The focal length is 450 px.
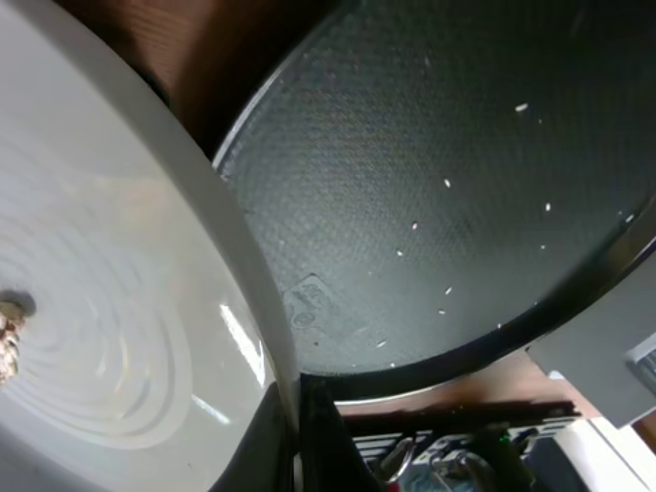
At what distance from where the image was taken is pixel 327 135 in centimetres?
21.0

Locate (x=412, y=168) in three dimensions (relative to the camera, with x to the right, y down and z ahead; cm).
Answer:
(4.5, -4.1, 24.2)

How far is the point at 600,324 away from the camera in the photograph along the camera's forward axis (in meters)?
0.42

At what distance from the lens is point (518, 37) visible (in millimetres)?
209

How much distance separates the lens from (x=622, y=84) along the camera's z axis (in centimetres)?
25.1

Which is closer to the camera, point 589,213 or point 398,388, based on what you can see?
point 589,213

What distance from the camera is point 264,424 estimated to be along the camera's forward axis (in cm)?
7.2

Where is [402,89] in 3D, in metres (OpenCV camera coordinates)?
(0.034, -0.072, 0.206)

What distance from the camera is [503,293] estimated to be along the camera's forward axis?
366 millimetres

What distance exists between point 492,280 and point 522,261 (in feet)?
0.09

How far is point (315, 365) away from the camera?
35.1 centimetres

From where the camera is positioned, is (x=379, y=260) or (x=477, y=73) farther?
(x=379, y=260)

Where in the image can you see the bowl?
(125, 328)

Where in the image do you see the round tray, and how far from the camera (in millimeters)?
(465, 164), 253 millimeters

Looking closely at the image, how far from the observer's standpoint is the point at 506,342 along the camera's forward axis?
41.2 cm

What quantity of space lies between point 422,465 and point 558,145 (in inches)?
16.48

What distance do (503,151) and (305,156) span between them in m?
0.12

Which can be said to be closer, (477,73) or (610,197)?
(477,73)

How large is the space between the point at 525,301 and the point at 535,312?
0.02 m
